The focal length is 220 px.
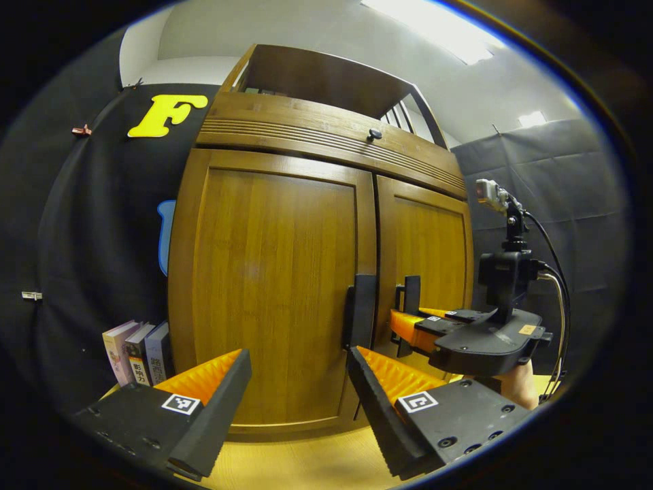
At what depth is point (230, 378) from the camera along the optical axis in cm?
8.9

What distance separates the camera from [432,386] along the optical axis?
3.02 inches

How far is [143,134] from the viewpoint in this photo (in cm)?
40.5

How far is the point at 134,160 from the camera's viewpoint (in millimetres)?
400

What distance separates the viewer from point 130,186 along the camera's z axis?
1.302 ft

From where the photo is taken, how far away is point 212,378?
0.279 ft

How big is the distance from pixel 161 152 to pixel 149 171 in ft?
0.24

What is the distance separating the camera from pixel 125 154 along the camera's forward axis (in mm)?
386

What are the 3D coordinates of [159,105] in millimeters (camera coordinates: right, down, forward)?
(-534, -551, 414)

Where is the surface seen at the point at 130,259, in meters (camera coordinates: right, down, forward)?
(-0.501, 0.042, 0.393)

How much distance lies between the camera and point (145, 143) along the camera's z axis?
1.354ft

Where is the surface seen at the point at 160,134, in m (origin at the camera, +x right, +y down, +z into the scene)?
(-0.482, -0.388, 0.427)

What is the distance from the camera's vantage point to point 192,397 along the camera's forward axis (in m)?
0.06
